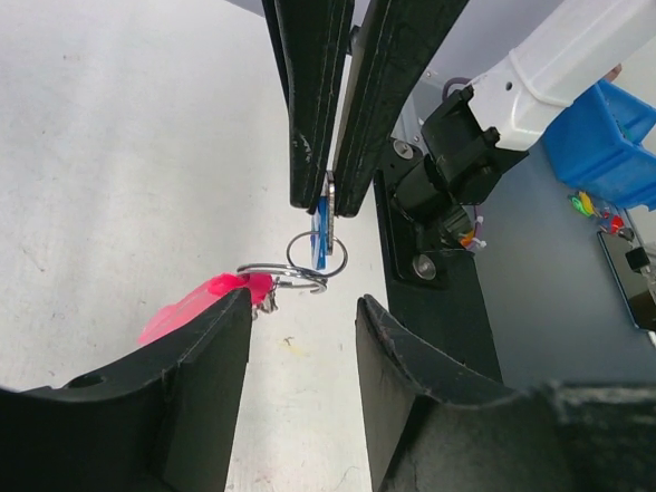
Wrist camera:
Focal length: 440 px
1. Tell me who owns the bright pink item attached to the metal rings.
I can't tell from the photo who owns the pink item.
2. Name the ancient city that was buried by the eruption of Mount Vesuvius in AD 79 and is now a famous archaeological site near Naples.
The city was Pompeii.
3. Is it more than 23 cm from the camera to the point at column 305, row 465?
Yes
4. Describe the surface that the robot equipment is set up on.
It is a pale, whitish flat surface with some scuffs and marks.
5. the blue key at pixel column 319, row 240 further from lens than the point at column 179, row 479
Yes
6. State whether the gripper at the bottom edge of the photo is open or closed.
It is open.
